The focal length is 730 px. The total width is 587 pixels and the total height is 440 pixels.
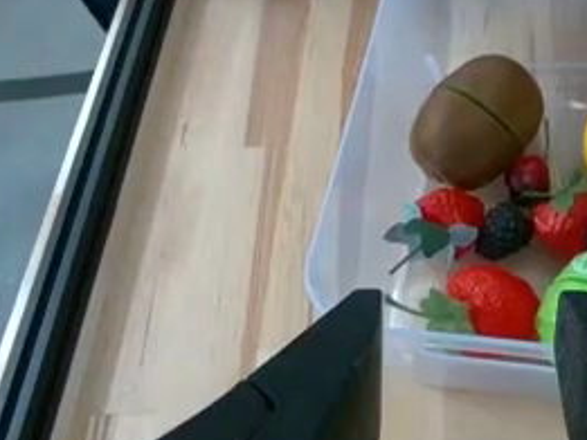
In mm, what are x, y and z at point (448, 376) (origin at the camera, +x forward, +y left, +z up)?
(296, -64, -65)

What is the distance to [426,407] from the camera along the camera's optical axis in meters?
0.300

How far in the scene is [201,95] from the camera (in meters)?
0.439

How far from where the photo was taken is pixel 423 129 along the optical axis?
321 millimetres

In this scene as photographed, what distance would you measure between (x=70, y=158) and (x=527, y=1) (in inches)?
10.55

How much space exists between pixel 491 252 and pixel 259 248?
11.9cm

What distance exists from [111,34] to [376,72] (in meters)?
0.205

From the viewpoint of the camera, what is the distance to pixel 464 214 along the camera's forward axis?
12.22 inches

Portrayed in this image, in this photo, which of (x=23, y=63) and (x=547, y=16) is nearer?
(x=547, y=16)

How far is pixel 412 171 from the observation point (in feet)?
1.173

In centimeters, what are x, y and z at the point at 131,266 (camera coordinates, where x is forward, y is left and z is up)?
(39.3, 8.1, -2.3)

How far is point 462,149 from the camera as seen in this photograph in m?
0.311

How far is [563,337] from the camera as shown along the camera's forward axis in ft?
0.313

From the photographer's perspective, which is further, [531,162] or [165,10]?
[165,10]

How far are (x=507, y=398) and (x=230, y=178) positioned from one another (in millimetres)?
188

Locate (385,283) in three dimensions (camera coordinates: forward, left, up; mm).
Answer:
(334, -43, -29)

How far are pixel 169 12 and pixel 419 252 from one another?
26.1 cm

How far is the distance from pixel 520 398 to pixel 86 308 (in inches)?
8.65

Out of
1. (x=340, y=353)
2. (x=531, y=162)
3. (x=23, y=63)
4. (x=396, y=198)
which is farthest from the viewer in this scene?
(x=23, y=63)

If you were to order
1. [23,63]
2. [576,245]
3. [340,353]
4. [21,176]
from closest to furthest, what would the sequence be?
[340,353] → [576,245] → [21,176] → [23,63]

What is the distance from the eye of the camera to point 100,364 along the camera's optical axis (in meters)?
0.368

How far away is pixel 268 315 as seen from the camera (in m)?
0.349

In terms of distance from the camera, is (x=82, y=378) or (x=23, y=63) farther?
(x=23, y=63)
